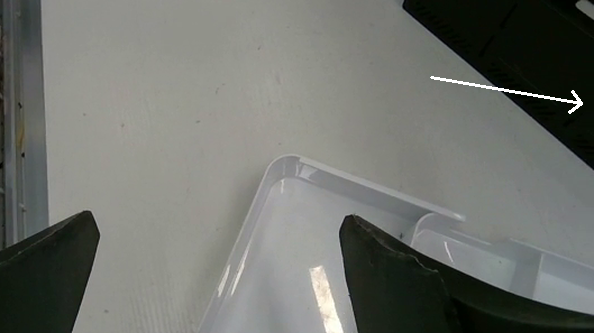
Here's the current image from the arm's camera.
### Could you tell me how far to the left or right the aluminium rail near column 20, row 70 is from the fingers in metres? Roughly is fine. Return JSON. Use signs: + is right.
{"right_m": -0.20}

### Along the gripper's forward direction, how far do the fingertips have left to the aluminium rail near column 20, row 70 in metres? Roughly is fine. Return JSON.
{"result_m": 0.27}

